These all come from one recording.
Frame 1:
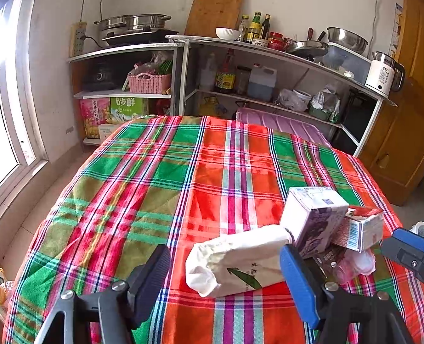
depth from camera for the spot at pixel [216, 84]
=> 109.9 cm
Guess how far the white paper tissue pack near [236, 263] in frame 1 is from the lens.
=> 14.1 cm
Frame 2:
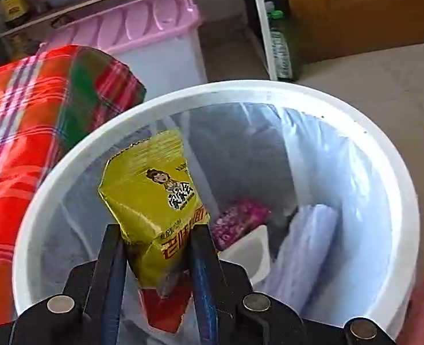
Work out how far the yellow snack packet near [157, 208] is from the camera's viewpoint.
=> 10.6 cm
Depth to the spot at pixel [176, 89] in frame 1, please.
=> 86.6 cm
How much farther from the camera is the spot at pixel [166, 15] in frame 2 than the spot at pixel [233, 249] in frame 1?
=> 79.5 cm
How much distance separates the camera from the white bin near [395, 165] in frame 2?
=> 18.2 cm
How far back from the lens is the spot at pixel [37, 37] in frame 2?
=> 117.9 cm
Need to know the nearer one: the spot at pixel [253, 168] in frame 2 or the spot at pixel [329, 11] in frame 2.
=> The spot at pixel [253, 168] in frame 2
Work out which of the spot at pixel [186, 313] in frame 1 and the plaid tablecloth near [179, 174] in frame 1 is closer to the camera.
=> The spot at pixel [186, 313] in frame 1
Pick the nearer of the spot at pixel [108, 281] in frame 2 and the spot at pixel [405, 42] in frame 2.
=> The spot at pixel [108, 281] in frame 2
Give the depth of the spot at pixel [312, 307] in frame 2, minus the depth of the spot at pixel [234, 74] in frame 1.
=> -82.8 cm
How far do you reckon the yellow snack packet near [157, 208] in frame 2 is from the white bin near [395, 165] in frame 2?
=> 14.4 cm
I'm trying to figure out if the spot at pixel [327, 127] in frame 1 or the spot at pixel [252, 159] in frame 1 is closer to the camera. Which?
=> The spot at pixel [252, 159] in frame 1
